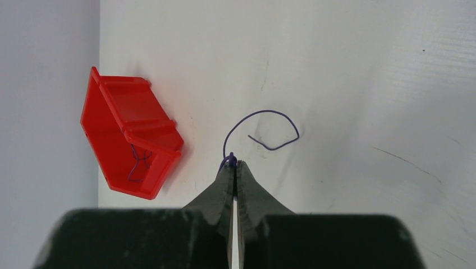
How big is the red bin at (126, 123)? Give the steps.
Physical span ≈ 17.8 cm
Opposite edges: (118, 191), (143, 79)
Span in pixels = √((143 − 118)² + (191 − 79)²) = 115 px
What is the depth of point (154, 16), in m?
0.366
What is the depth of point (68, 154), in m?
0.568
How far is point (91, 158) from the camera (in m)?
0.611
